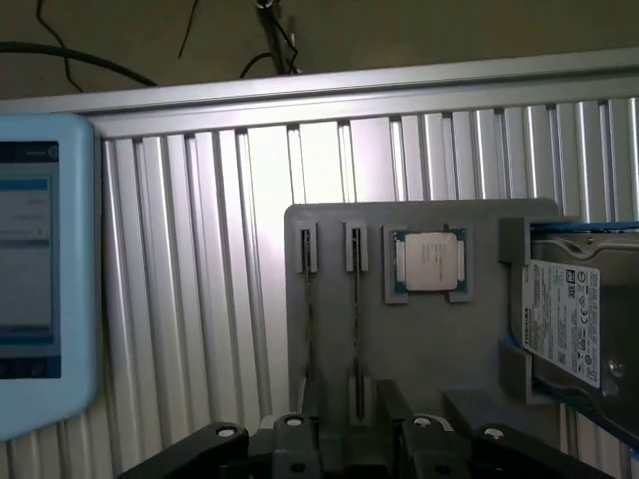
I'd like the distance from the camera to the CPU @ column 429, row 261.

About 11.1in.

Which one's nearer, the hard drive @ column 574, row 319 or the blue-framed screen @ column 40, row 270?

The hard drive.

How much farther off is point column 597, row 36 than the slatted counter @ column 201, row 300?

About 34.2in.

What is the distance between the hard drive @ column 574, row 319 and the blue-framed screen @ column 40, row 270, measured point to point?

About 13.5in.

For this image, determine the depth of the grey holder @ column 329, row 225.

About 11.6in.

